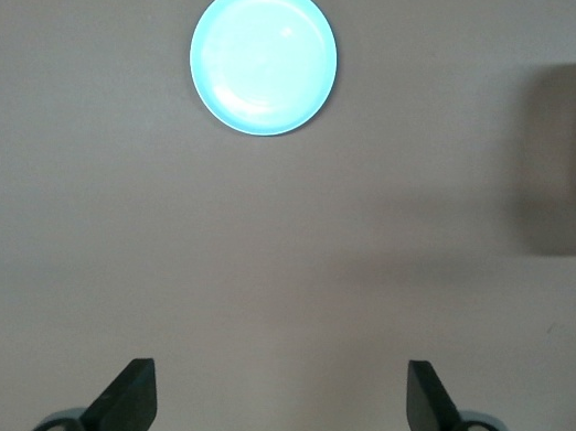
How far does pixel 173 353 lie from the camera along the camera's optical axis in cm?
63.4

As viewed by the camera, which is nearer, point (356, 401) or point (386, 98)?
point (386, 98)

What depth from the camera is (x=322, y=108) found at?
563mm

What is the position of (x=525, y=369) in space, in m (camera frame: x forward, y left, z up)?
(0.605, -0.350, -0.227)

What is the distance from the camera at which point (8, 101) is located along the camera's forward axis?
1.931 feet

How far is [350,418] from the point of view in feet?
2.08

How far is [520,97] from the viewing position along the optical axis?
54.5 centimetres

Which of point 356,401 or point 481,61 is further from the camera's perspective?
point 356,401

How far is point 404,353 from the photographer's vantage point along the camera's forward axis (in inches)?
24.08

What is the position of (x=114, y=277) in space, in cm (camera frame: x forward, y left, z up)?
(62.0, 24.8, -8.9)

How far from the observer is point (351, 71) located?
0.55m

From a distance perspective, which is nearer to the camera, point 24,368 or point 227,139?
point 227,139

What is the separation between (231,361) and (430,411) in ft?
1.81

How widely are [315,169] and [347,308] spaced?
0.20m

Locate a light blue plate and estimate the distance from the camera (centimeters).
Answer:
(264, 58), 55.3 centimeters

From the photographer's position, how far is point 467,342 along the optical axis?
0.60 meters

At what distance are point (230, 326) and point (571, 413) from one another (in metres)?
0.53

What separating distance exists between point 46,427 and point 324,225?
1.626 feet
